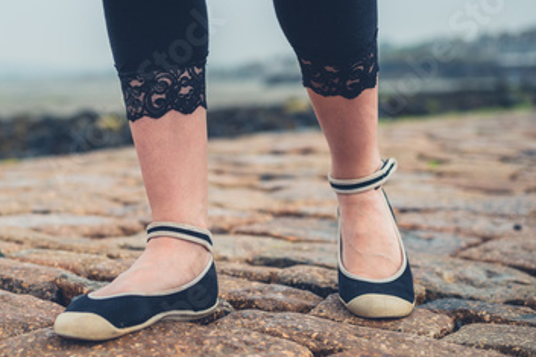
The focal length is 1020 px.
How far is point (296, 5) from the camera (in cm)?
124.3
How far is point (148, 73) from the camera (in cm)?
120.7
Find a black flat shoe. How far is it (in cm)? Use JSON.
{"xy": [145, 304], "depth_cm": 116.5}
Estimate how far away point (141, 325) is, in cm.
115.7
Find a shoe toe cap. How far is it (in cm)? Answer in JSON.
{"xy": [380, 306], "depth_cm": 123.9}
